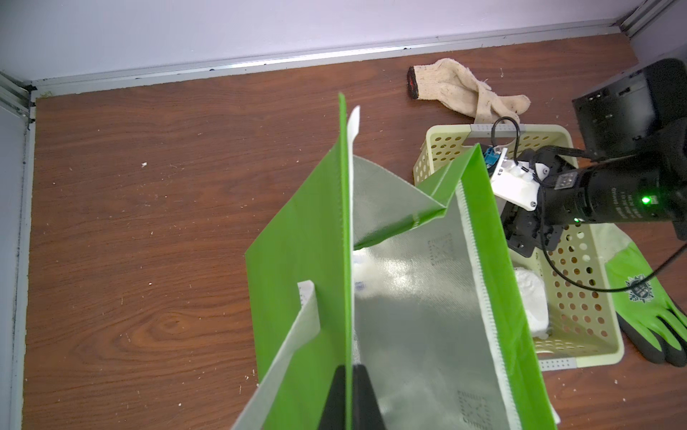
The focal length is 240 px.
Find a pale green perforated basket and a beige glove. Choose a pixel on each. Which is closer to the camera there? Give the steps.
Pale green perforated basket: pixel (583, 342), depth ≈ 32.2 cm
Beige glove: pixel (444, 81), depth ≈ 43.6 cm
Compare the depths: 32.2 < 43.6
Answer: pale green perforated basket
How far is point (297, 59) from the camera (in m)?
0.438
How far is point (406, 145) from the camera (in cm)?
41.9
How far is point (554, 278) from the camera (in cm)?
36.3
